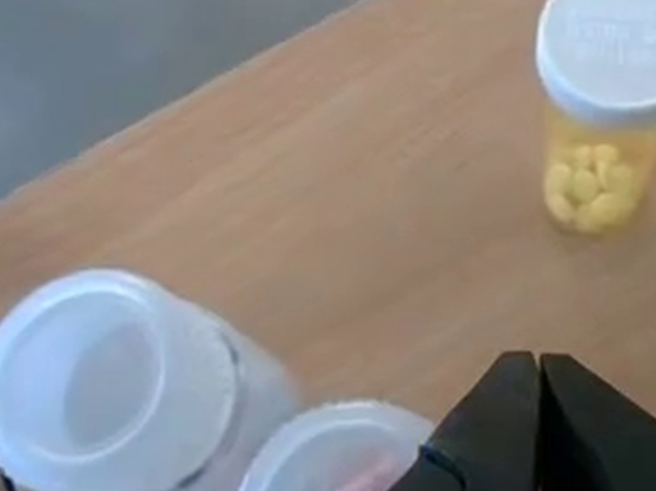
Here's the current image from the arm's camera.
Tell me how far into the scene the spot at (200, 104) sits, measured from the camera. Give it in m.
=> 0.200 metres
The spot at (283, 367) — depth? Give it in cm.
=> 17.1 centimetres
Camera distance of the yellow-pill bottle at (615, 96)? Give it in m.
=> 0.112 metres
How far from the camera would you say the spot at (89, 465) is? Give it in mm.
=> 117 millimetres
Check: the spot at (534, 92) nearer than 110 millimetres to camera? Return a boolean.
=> false
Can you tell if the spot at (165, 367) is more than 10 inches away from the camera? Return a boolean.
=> false
